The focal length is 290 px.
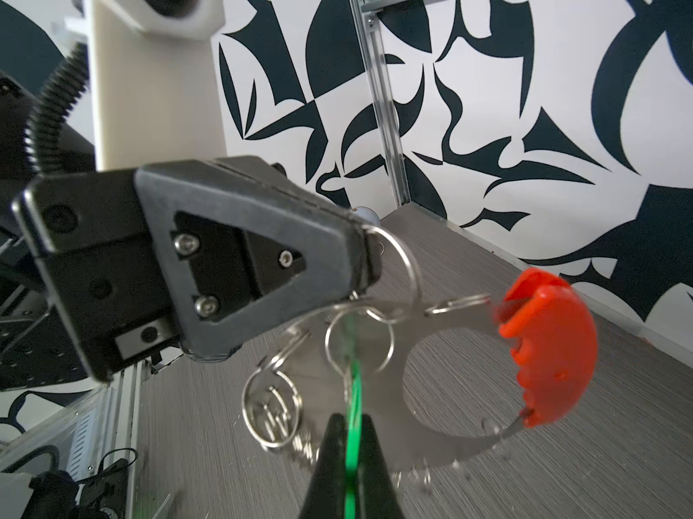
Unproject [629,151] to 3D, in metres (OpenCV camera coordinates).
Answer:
(0.325, -0.116, 0.324)

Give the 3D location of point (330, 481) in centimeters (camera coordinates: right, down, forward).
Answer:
(-0.3, 4.6, 6.4)

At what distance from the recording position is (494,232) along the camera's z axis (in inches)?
22.53

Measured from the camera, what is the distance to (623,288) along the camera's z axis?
1.318ft

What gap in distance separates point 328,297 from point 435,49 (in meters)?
0.551

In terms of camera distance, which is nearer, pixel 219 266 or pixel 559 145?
pixel 219 266

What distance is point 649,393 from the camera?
1.085 feet

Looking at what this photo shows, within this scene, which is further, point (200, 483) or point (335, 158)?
point (335, 158)

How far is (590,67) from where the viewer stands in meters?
0.317

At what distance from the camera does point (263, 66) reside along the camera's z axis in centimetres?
53.5

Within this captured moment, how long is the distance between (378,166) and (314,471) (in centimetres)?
73.4

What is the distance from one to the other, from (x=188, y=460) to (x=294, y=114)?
604mm

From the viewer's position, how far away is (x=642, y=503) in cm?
27.5

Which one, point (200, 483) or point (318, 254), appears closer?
point (318, 254)

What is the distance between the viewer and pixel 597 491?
0.951 ft

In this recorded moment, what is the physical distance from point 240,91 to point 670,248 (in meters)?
0.668

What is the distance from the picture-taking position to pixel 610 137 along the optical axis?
33.4 cm
